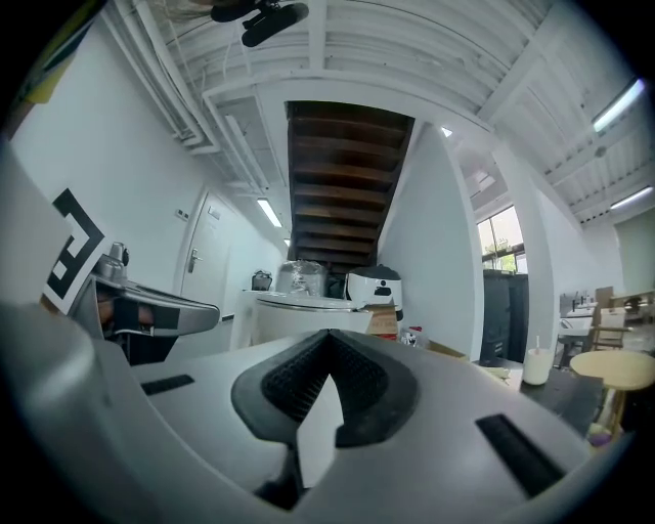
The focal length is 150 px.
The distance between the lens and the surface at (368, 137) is 1.38 m.
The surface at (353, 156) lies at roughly 1.52 m from the camera.
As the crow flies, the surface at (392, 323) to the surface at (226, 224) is 2.97 m.
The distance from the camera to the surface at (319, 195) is 1.85 m.
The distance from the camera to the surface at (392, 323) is 1.13 m.
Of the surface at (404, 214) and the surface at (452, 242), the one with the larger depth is the surface at (404, 214).
